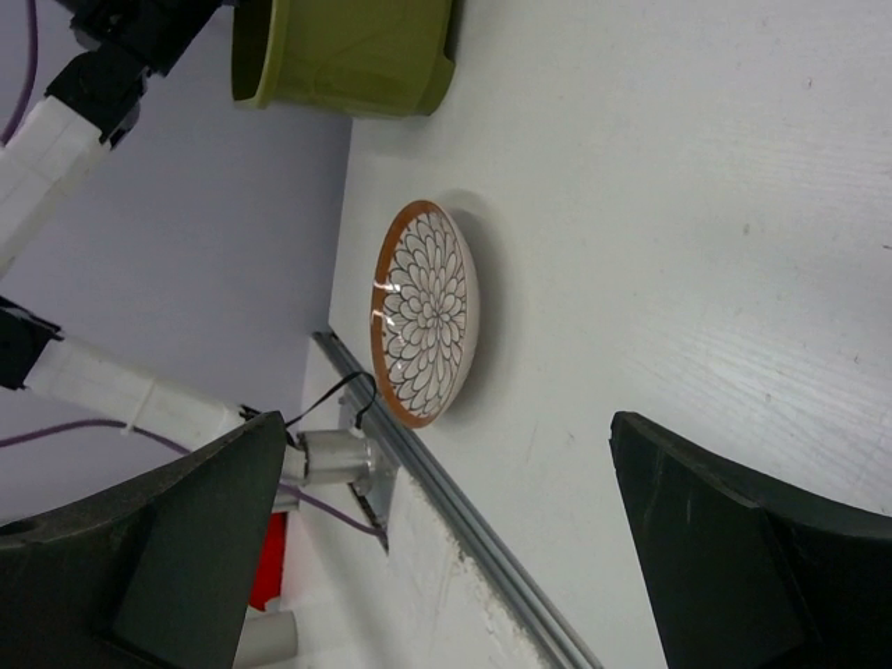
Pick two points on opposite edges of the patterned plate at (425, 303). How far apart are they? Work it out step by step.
Actual size ≈ 19.3 cm
Edge pixels: (425, 201), (425, 425)
Size in pixels = 425 − 201 = 224 px
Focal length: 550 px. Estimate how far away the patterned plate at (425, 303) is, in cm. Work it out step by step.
Depth = focal length × actual size / size in pixels = 550 × 19.3 / 224 = 47.4 cm
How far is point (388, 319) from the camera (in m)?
0.570
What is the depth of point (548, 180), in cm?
38.0
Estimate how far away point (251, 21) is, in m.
0.587
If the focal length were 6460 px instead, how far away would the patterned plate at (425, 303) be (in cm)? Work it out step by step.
Depth = focal length × actual size / size in pixels = 6460 × 19.3 / 224 = 556.6 cm
